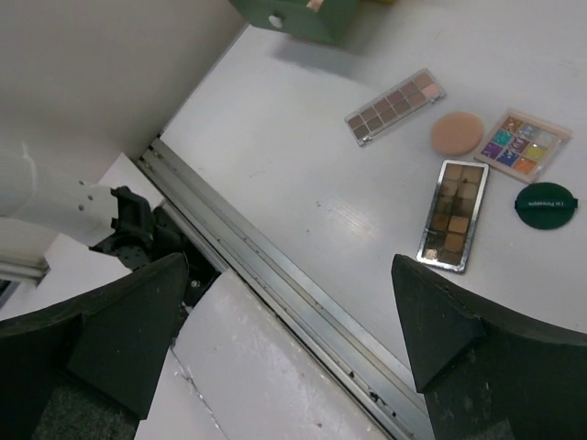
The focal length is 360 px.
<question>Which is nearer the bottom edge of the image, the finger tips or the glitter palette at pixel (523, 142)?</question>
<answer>The finger tips are nearer the bottom of the image than the glitter palette at pixel (523, 142).</answer>
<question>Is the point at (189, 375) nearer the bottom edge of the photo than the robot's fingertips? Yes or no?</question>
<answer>Yes.</answer>
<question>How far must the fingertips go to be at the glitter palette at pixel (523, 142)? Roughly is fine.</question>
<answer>I estimate 37 cm.</answer>
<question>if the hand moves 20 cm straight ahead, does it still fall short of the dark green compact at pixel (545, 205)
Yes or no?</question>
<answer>No.</answer>
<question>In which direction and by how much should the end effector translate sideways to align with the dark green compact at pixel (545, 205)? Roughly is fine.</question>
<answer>25 cm right, roughly.</answer>
